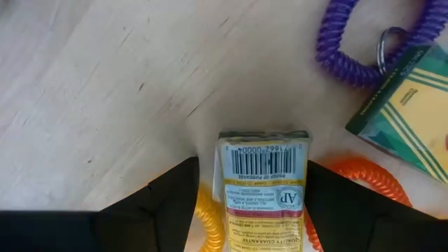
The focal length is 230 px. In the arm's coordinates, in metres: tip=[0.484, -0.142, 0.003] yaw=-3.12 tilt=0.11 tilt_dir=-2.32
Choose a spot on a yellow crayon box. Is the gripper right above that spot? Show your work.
Yellow crayon box: pixel (262, 189)
Going straight down, the gripper lands at: (246, 167)
Offset right in the image ≈ 0.002 m
Offset up in the image ≈ 0.002 m
Image right, in the arm's axes = (cos(yaw), sin(yaw)) = (cos(-3.12), sin(-3.12)) = (-1.000, -0.022)
Image up, in the arm's axes = (-sin(yaw), cos(yaw)) = (0.022, -1.000)
Move = offset right × image right + offset up × image up = 0.002 × (-1.000, -0.022) + 0.002 × (0.022, -1.000) = (-0.002, -0.002) m
Goal = tip + move = (0.484, -0.142) + (-0.002, -0.002) = (0.482, -0.144) m
Distance to move = √((-0.002)² + (-0.002)²) = 0.003 m
Lined up (within 0.02 m)? 0.003 < 0.02, so yes
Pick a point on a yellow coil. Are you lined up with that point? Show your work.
Yellow coil: pixel (206, 224)
Going straight down, the gripper lands at: (246, 167)
Offset right in the image ≈ -0.020 m
Offset up in the image ≈ -0.024 m
Image right, in the arm's axes = (cos(yaw), sin(yaw)) = (cos(-3.12), sin(-3.12)) = (-1.000, -0.022)
Image up, in the arm's axes = (-sin(yaw), cos(yaw)) = (0.022, -1.000)
Move = offset right × image right + offset up × image up = -0.020 × (-1.000, -0.022) + (-0.024) × (0.022, -1.000) = (0.019, 0.024) m
Goal = tip + move = (0.484, -0.142) + (0.019, 0.024) = (0.503, -0.118) m
Distance to move = √(0.019² + 0.024²) = 0.031 m
Lined up (within 0.02 m)? 0.031 ≥ 0.02, so no
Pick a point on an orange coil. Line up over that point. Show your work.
Orange coil: pixel (371, 176)
Going straight down, the gripper lands at: (246, 167)
Offset right in the image ≈ 0.049 m
Offset up in the image ≈ 0.003 m
Image right, in the arm's axes = (cos(yaw), sin(yaw)) = (cos(-3.12), sin(-3.12)) = (-1.000, -0.022)
Image up, in the arm's axes = (-sin(yaw), cos(yaw)) = (0.022, -1.000)
Move = offset right × image right + offset up × image up = 0.049 × (-1.000, -0.022) + 0.003 × (0.022, -1.000) = (-0.049, -0.004) m
Goal = tip + move = (0.484, -0.142) + (-0.049, -0.004) = (0.435, -0.146) m
Distance to move = √((-0.049)² + (-0.004)²) = 0.049 m
Lined up before moving (within 0.02 m)? 0.049 ≥ 0.02, so no
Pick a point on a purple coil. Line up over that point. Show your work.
Purple coil: pixel (364, 42)
Going straight down, the gripper lands at: (246, 167)
Offset right in the image ≈ 0.038 m
Offset up in the image ≈ 0.055 m
Image right, in the arm's axes = (cos(yaw), sin(yaw)) = (cos(-3.12), sin(-3.12)) = (-1.000, -0.022)
Image up, in the arm's axes = (-sin(yaw), cos(yaw)) = (0.022, -1.000)
Move = offset right × image right + offset up × image up = 0.038 × (-1.000, -0.022) + 0.055 × (0.022, -1.000) = (-0.037, -0.056) m
Goal = tip + move = (0.484, -0.142) + (-0.037, -0.056) = (0.447, -0.198) m
Distance to move = √((-0.037)² + (-0.056)²) = 0.067 m
Lined up before moving (within 0.02 m)? 0.067 ≥ 0.02, so no
